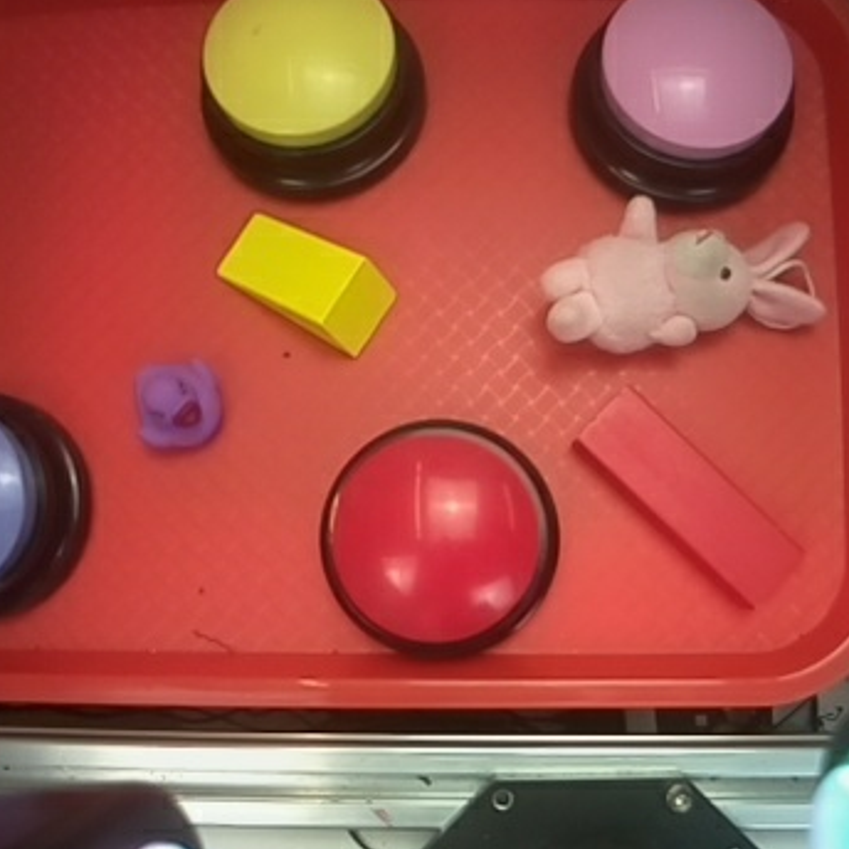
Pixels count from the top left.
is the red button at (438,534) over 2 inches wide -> Yes.
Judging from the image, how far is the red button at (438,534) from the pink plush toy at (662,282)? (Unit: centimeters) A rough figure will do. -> 13 centimeters.
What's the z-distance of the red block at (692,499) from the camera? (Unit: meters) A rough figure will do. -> 0.30 meters.
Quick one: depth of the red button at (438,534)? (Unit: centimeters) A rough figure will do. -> 28 centimeters.
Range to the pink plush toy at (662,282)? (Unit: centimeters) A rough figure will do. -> 30 centimeters.
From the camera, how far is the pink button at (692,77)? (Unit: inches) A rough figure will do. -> 11 inches.
